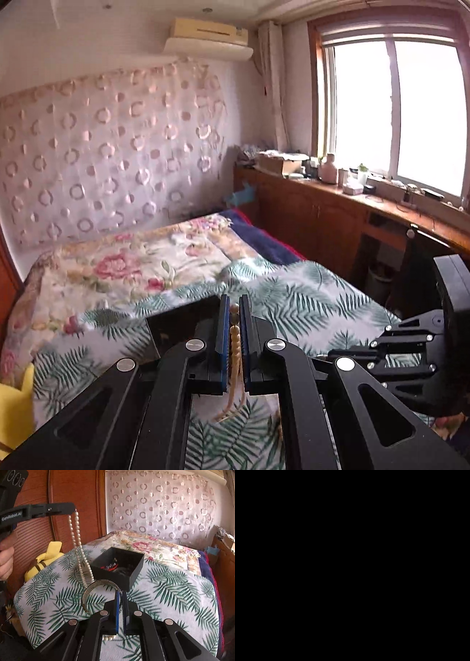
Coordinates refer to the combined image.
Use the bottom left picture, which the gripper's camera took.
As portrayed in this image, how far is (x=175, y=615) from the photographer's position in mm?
190

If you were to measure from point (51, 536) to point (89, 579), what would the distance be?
813mm

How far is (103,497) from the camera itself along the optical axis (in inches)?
71.87

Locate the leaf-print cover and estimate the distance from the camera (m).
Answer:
(169, 589), 0.260 m

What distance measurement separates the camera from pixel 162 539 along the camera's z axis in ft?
6.325

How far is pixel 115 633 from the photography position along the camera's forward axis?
0.214 feet

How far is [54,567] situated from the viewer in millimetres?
377

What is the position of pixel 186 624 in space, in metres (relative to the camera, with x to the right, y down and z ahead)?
(0.164, 0.138, 0.164)

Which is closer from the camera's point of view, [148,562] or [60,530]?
[148,562]

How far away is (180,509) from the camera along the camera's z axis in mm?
1386

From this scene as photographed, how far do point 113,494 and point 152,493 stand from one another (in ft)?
2.864

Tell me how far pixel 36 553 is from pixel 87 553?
2.152 feet

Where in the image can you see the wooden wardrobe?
[64, 484]

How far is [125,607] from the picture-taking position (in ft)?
0.281

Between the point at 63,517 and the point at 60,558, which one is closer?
the point at 60,558

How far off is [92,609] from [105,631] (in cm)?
17.6

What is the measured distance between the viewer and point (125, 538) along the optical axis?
132.8cm

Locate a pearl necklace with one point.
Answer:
(78, 535)

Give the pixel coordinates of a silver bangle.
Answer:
(92, 589)

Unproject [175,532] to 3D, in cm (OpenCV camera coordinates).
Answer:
(116.1, -68.1, 170.0)

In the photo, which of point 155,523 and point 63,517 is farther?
point 155,523
